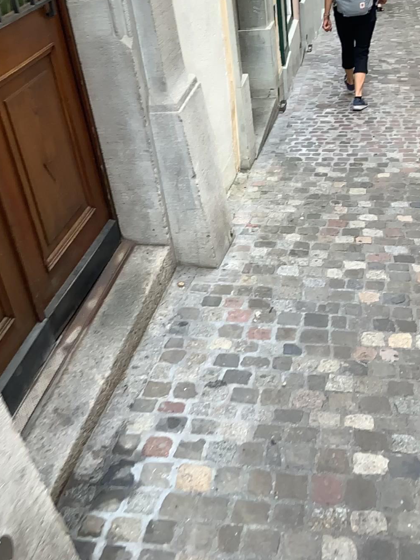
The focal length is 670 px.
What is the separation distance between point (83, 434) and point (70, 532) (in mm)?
367

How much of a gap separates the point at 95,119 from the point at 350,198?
1679mm

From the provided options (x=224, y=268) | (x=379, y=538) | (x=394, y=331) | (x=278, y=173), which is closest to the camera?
(x=379, y=538)

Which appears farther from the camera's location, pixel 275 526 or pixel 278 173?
pixel 278 173

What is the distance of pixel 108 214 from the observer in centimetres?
304

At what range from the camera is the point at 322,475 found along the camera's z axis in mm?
1992

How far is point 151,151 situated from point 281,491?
155 centimetres

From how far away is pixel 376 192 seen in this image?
392 centimetres

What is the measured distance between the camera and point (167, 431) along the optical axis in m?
2.22

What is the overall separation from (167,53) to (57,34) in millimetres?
493

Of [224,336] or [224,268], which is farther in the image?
[224,268]

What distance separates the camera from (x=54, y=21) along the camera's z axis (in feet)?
8.08

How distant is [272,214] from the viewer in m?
3.70

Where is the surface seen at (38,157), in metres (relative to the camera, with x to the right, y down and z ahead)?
(-0.62, -0.44, 2.40)

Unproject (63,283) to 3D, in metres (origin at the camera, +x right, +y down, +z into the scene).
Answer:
(-0.56, 0.01, 2.61)

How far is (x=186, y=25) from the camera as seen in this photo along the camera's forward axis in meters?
3.30

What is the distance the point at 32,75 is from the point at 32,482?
1.41 meters

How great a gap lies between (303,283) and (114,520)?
1.41 metres

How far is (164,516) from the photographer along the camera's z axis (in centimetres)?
192

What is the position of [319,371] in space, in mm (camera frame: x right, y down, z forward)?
(391, 327, 2416)

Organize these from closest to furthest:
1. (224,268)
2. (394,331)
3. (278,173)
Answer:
1. (394,331)
2. (224,268)
3. (278,173)

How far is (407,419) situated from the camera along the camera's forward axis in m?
2.16
